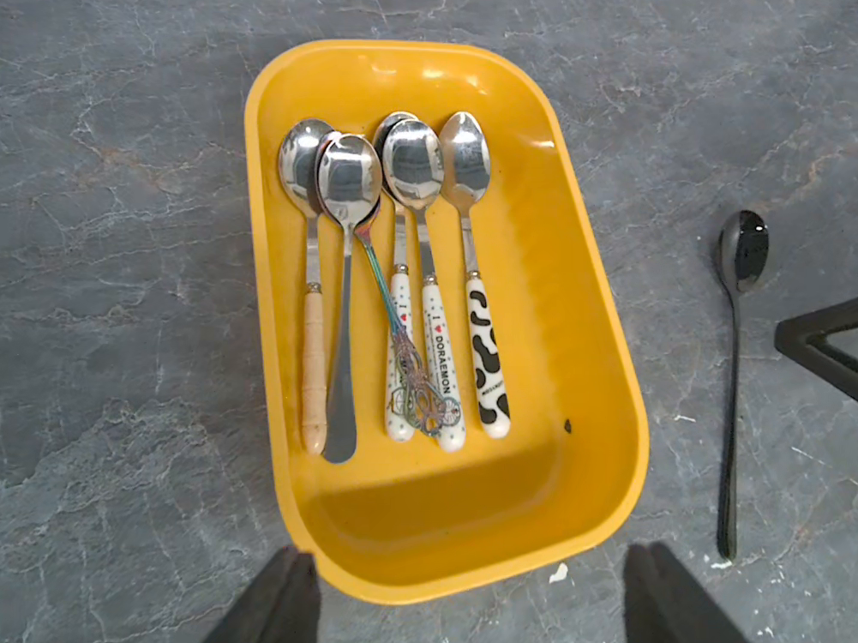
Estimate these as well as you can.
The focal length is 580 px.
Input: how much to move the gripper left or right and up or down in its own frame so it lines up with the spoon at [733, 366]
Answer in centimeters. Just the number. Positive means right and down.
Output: [17.2, 14.9]
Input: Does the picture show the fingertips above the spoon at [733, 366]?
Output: no
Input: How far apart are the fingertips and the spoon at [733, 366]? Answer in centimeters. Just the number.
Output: 33.0
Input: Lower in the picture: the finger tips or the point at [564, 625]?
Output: the point at [564, 625]
